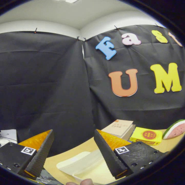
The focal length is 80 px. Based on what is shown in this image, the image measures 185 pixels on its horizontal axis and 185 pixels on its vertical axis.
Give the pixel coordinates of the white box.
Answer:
(84,164)

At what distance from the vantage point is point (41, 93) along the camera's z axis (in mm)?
702

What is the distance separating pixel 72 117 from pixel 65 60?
0.803 metres

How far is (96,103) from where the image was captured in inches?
43.11

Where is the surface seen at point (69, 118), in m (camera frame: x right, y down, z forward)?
(-0.252, 0.345, 0.872)

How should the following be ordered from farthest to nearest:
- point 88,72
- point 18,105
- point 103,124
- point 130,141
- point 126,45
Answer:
point 88,72 > point 103,124 > point 126,45 > point 18,105 > point 130,141

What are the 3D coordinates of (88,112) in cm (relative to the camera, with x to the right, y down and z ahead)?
(-4.2, 29.9, 105.0)

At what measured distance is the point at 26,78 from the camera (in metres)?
0.595

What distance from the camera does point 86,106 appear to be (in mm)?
1035

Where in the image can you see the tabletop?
(168, 146)

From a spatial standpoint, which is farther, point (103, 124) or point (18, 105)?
point (103, 124)

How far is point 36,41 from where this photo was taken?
61.1cm

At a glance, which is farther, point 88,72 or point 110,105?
point 88,72

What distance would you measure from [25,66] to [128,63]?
1104 millimetres

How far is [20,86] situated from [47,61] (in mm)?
421

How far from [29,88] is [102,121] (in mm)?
959

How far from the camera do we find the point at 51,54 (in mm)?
775

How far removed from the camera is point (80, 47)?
44.26 inches

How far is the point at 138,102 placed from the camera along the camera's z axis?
772 mm
